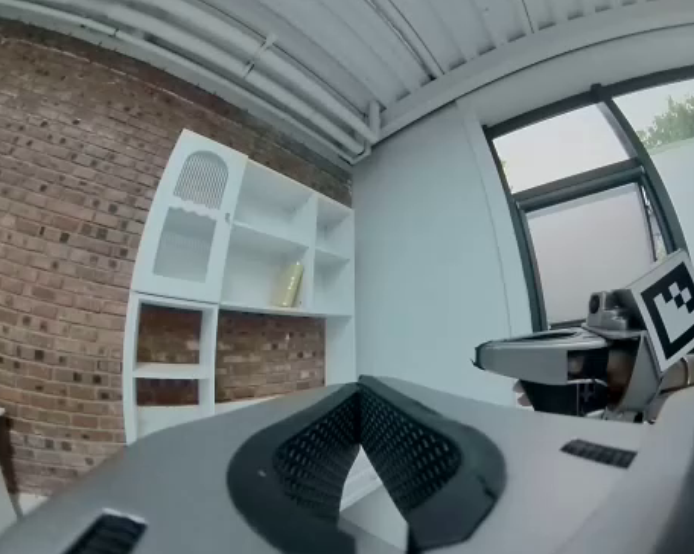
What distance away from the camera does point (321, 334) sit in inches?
58.47

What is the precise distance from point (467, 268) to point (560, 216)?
801mm

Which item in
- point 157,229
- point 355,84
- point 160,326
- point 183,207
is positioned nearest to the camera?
point 157,229

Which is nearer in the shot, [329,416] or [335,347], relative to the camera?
[329,416]

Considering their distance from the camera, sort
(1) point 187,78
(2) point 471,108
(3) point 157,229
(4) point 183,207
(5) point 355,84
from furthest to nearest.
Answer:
(5) point 355,84 → (2) point 471,108 → (1) point 187,78 → (4) point 183,207 → (3) point 157,229

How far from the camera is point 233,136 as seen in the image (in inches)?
47.46

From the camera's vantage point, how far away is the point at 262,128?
1365 mm

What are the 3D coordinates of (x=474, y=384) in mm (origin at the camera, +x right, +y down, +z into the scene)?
(629, 550, 1005)

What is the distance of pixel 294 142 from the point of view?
1.552m

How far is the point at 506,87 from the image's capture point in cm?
107.2

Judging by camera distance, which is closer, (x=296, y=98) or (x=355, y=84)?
(x=296, y=98)

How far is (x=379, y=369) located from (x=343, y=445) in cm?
140.3

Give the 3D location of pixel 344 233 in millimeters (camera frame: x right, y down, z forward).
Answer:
(-16, -267, 1395)

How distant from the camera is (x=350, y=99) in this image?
1.536m

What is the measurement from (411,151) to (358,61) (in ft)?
2.505

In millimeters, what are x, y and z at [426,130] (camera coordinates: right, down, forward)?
(587, -1102, 1466)

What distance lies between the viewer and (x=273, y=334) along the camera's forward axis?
1.245 metres

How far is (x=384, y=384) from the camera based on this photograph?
10.2 cm

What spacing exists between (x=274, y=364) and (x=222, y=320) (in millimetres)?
374

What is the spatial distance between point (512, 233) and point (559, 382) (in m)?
1.167

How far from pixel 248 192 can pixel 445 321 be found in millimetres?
1265

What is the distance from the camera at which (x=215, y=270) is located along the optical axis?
776 millimetres
